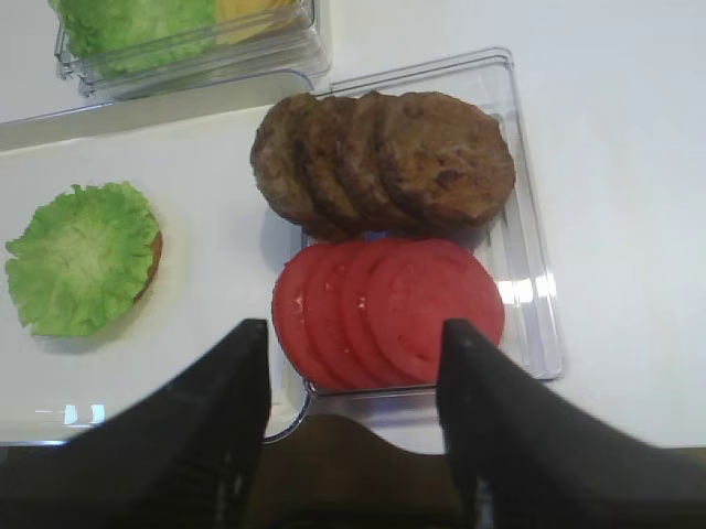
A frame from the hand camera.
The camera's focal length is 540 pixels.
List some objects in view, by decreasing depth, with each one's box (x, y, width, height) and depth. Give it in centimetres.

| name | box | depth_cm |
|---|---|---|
| green lettuce leaf | [50, 0, 166, 76] | 39.8 |
| green lettuce leaf | [6, 183, 153, 153] | 38.3 |
| brown meat patty | [133, 231, 30, 72] | 38.2 |
| white tray | [0, 74, 310, 370] | 37.9 |
| clear plastic tray | [54, 0, 276, 102] | 37.6 |
| clear plastic tray | [319, 48, 242, 349] | 32.7 |
| brown meat patty | [379, 93, 136, 136] | 31.2 |
| brown meat patty | [296, 97, 72, 137] | 30.5 |
| red tomato slice | [367, 239, 138, 143] | 29.7 |
| brown meat patty | [339, 91, 79, 139] | 29.6 |
| brown meat patty | [250, 94, 96, 146] | 29.4 |
| red tomato slice | [304, 240, 79, 149] | 28.9 |
| red tomato slice | [341, 237, 79, 149] | 28.5 |
| red tomato slice | [272, 244, 77, 146] | 27.9 |

